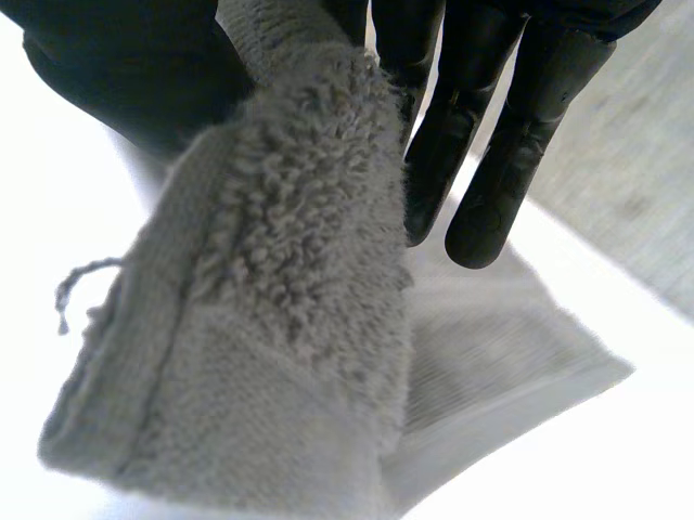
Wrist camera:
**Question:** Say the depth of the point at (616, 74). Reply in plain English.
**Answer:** It's about 51.6 cm away.

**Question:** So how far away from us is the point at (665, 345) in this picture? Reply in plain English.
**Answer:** The camera is 42.5 cm from the point at (665, 345).

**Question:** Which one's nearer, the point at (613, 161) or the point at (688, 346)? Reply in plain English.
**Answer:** Looks like the point at (688, 346).

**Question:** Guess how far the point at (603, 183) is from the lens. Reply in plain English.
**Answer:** 54.3 cm, roughly.

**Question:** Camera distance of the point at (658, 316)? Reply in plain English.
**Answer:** Estimated at 47.6 cm.

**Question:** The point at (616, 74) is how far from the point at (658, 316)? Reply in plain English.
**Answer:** That's roughly 29.4 cm.

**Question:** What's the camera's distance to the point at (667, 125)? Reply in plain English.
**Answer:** Looks like 49.2 cm.

